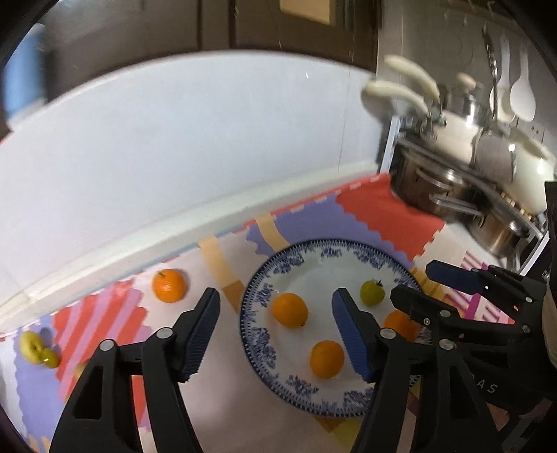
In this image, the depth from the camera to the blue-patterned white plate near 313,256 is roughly 269 mm.
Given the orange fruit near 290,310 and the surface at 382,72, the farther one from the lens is the surface at 382,72.
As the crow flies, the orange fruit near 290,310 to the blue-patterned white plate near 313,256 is 94 mm.
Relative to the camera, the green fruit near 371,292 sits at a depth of 211 mm.
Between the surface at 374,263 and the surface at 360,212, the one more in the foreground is the surface at 374,263.
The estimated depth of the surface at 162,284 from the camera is 206 mm.
